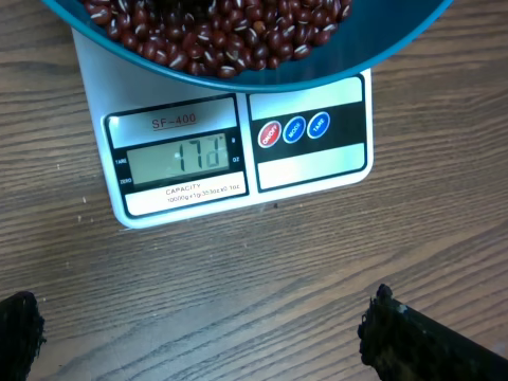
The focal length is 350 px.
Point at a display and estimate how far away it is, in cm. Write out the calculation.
Position in the image: (191, 157)
Opposite edges: (130, 168), (227, 150)
Span in the image = sqrt((227 - 130)**2 + (168 - 150)**2) = 99 px
Actual span ~ 5.2 cm
Depth = focal length * actual span / span in the image = 350 * 5.2 / 99 = 18.4 cm
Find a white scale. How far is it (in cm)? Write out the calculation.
Position in the image: (212, 151)
Opposite edges: (96, 132), (369, 75)
Span in the image = sqrt((369 - 96)**2 + (132 - 75)**2) = 279 px
Actual span ~ 15.2 cm
Depth = focal length * actual span / span in the image = 350 * 15.2 / 279 = 19.1 cm
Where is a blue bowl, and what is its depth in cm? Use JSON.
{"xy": [383, 24], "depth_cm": 12.1}
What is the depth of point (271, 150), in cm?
19.1
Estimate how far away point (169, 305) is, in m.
0.210
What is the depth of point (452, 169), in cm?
23.1
